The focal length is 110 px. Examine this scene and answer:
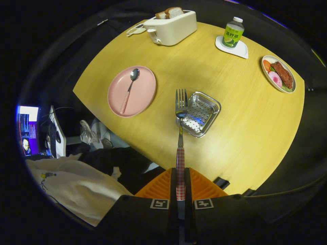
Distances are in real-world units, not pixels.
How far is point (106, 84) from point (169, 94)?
0.297 metres

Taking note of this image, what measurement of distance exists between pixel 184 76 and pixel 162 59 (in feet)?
0.425

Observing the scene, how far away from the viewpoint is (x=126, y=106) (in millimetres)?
383

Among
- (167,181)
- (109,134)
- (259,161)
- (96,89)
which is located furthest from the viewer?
(109,134)

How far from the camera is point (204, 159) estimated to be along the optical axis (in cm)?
31.0

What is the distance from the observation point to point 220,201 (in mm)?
52

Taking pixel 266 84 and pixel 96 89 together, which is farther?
pixel 96 89

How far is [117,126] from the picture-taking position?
395 millimetres

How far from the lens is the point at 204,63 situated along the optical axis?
12.70 inches

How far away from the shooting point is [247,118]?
11.05 inches

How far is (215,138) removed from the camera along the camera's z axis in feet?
0.999

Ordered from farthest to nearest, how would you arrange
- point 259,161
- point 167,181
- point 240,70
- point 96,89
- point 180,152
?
point 96,89
point 240,70
point 259,161
point 180,152
point 167,181

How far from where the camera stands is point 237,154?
0.928ft

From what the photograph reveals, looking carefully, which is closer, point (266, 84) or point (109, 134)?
point (266, 84)

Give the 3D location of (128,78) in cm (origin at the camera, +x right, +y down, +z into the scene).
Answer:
(-13.9, -19.4, 38.5)

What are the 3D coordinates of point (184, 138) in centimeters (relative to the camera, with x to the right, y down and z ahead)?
(6.1, 5.5, 32.8)

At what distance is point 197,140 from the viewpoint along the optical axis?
31.8 centimetres

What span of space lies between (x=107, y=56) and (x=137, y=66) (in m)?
0.292

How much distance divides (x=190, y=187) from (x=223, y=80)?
14.21 inches

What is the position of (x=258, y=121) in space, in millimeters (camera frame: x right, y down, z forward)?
(309, -10, 268)

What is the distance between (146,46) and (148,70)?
0.191 meters

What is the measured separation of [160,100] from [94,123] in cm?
138.1
